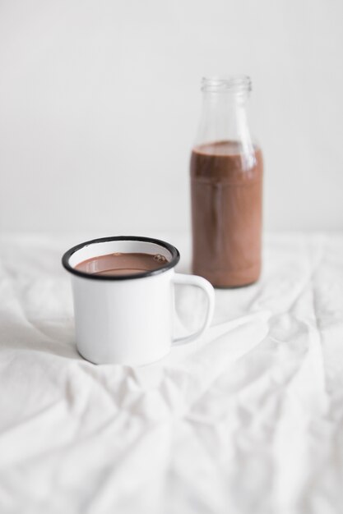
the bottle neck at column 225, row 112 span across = 3.8 centimeters
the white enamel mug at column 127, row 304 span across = 10.0 centimeters
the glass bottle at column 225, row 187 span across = 6.0 centimeters
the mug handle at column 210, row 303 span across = 3.3 centimeters
